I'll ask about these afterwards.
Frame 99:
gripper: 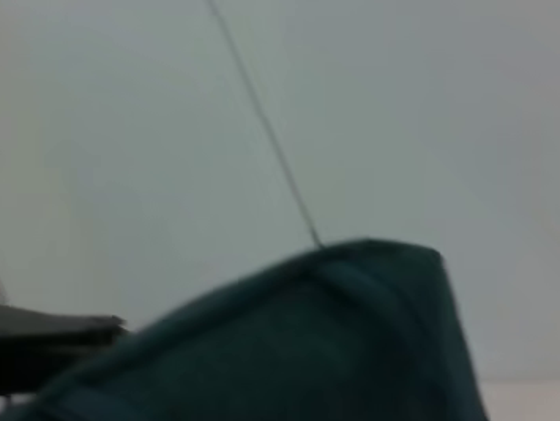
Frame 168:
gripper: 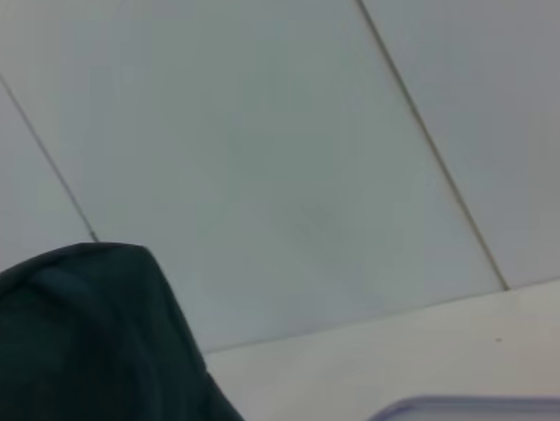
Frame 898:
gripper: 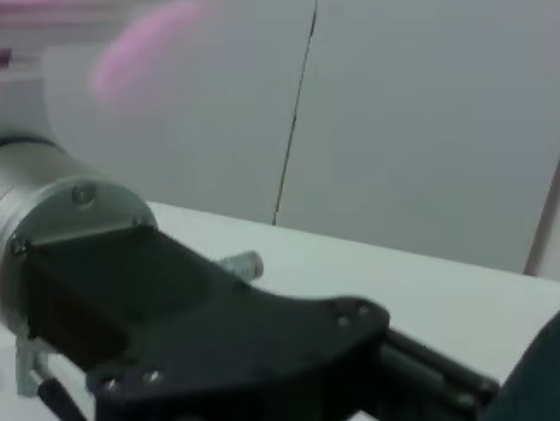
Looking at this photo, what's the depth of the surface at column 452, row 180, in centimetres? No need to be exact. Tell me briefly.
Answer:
126 centimetres, roughly.
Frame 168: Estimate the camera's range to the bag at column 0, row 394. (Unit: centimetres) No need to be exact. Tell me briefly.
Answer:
Roughly 34 centimetres.
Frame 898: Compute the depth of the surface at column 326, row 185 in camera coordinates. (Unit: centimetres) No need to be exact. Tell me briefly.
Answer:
About 128 centimetres.
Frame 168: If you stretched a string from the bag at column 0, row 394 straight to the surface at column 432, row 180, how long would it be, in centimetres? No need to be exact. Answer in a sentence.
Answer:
I'd say 33 centimetres.
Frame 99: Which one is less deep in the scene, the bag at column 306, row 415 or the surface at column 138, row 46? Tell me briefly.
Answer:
Looks like the bag at column 306, row 415.
